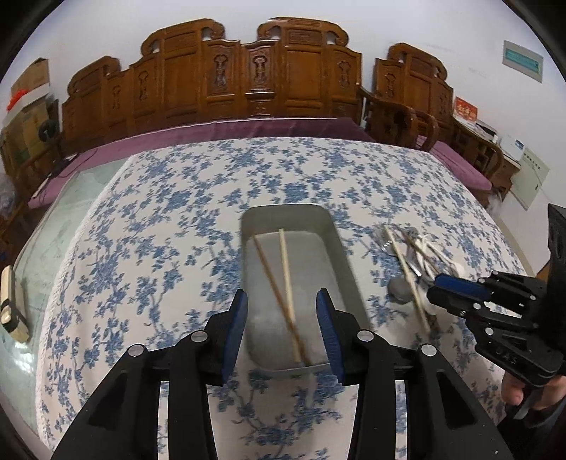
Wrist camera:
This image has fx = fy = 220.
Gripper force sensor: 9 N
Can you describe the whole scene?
A table covered with a floral cloth has a grey bin holding two sticks, with loose utensils beside it. Behind the table is a carved wooden bench with purple cushioning against a pale wall. Black gripper parts reach in from the bottom and right edges, and part of a person's hand is visible at the lower right.
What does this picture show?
A robot gripper is over a table with a blue and white floral cloth, where a grey bin holds two thin sticks and a pile of utensils lies to its right.
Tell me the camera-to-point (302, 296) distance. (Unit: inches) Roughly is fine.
10 inches
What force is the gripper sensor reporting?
9 N
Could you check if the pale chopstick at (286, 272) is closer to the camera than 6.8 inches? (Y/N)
N
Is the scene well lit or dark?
Well lit
